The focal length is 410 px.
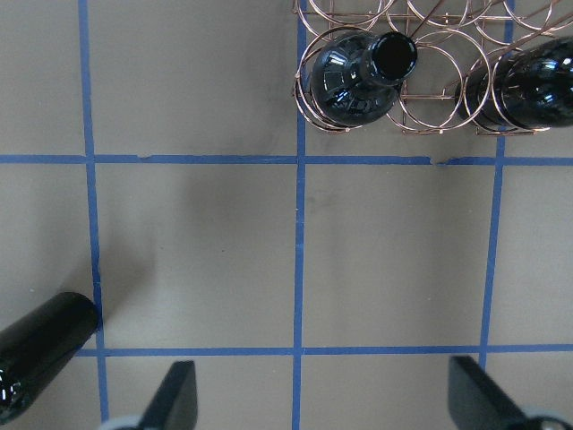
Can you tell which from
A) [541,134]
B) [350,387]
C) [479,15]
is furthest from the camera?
[350,387]

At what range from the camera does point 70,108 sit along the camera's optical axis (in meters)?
0.470

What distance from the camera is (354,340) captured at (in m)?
0.523

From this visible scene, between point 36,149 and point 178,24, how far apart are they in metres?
0.217

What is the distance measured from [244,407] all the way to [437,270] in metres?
0.300

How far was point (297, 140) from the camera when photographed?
0.483m

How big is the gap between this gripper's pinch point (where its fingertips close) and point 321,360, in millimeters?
389

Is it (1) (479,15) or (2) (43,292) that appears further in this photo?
(2) (43,292)

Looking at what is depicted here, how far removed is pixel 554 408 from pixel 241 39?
0.617m

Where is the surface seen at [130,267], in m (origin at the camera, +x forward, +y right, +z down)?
(0.500, -0.195, 0.067)

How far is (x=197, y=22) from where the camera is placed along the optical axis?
1.509ft

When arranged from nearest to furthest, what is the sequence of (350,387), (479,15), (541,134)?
(479,15)
(541,134)
(350,387)

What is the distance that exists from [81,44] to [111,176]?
150 mm

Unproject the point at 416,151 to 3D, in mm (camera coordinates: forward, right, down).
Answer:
(490, 148, -71)

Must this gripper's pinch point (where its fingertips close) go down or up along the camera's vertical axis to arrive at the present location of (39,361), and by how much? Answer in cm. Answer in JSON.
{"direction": "down", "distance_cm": 7.9}

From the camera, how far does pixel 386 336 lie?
0.524m

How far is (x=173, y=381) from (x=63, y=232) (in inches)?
17.04

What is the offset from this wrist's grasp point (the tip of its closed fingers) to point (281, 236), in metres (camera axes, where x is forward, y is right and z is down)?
(0.341, -0.023, -0.030)

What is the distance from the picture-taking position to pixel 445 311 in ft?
1.710

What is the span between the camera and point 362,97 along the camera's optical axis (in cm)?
30.1

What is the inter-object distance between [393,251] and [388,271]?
27mm

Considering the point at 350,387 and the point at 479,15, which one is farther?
the point at 350,387

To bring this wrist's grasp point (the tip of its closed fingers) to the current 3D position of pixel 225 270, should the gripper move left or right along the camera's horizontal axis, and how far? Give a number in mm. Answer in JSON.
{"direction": "left", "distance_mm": 92}

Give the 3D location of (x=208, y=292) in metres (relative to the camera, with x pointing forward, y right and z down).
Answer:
(0.508, -0.103, 0.099)

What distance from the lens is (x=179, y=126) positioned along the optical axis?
18.76 inches

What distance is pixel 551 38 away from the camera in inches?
18.77

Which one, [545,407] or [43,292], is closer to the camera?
[43,292]
